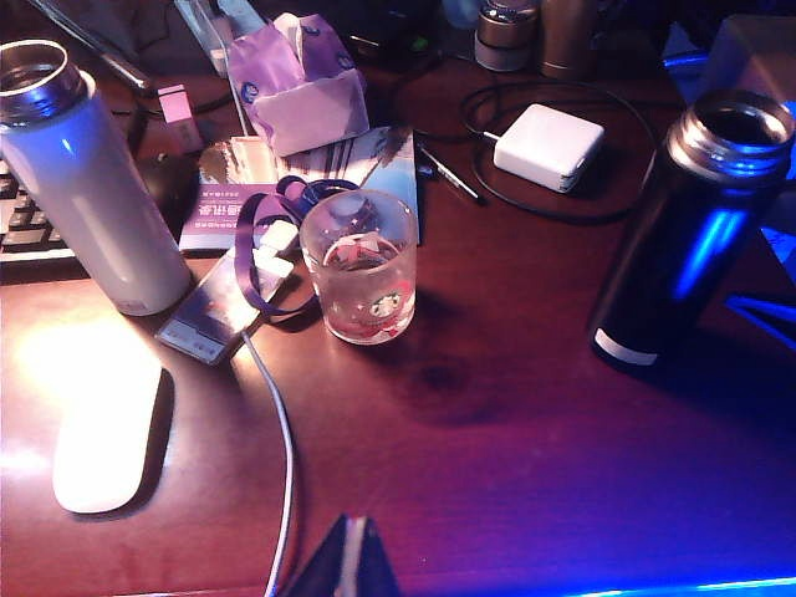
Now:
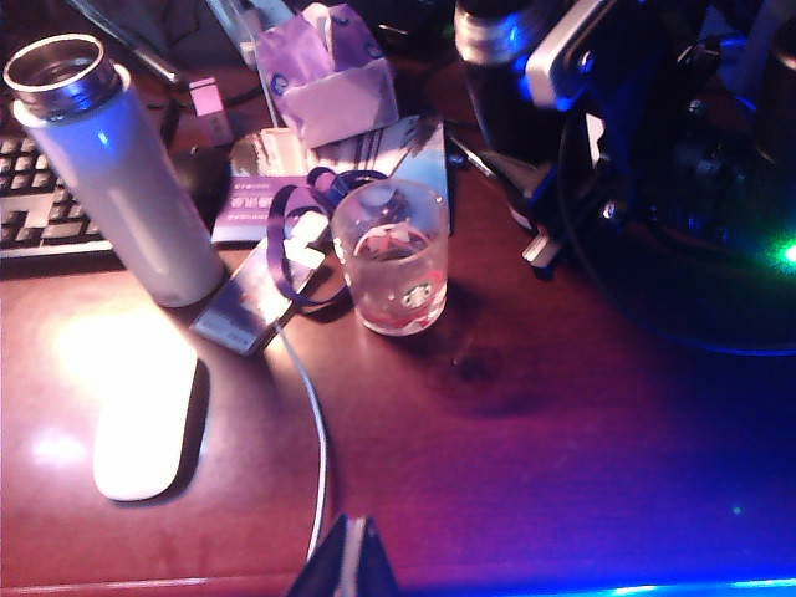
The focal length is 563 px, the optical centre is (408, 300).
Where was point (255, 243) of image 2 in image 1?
[223, 251]
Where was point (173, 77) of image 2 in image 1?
[142, 84]
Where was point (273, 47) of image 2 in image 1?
[243, 56]
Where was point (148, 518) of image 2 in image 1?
[109, 531]
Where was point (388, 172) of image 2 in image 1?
[359, 182]
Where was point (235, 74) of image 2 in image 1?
[205, 81]
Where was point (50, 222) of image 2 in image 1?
[11, 228]
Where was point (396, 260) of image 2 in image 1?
[365, 270]
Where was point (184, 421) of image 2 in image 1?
[148, 432]
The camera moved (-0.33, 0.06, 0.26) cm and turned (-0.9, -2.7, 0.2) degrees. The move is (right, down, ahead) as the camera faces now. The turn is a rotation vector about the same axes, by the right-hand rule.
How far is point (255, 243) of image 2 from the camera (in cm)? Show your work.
Same point in image 1: (223, 251)
Lens distortion: small
Without the rotation = (223, 251) rotated by (0.9, 2.7, -0.2) degrees = (252, 243)
Shift in x = 252 − 255 = -3 px, too small to triangulate
Depth by eye ≈ 48.9 cm
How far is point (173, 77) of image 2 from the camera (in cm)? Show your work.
Same point in image 1: (142, 84)
Lens distortion: small
Without the rotation = (142, 84) rotated by (0.9, 2.7, -0.2) degrees = (172, 79)
Shift in y = 79 − 77 = 2 px, too small to triangulate
Depth by eye ≈ 61.6 cm
